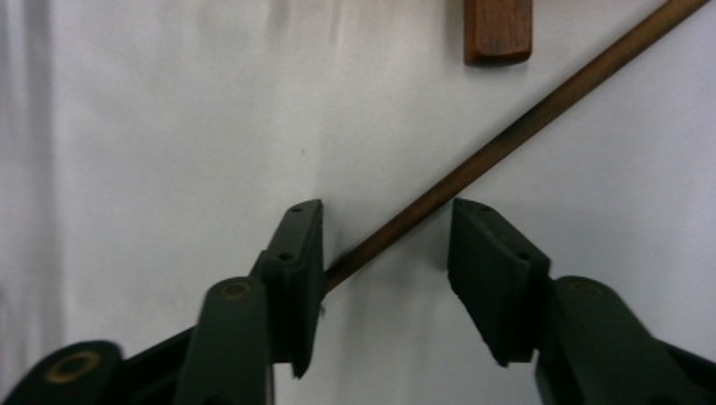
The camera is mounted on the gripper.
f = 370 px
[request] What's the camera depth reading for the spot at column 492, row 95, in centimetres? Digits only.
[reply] 10.1
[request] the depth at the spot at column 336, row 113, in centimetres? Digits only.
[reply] 10.5
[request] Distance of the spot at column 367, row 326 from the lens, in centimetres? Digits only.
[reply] 11.5
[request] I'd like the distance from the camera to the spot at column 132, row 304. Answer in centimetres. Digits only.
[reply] 11.8
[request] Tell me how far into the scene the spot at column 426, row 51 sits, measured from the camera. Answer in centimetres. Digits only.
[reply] 10.1
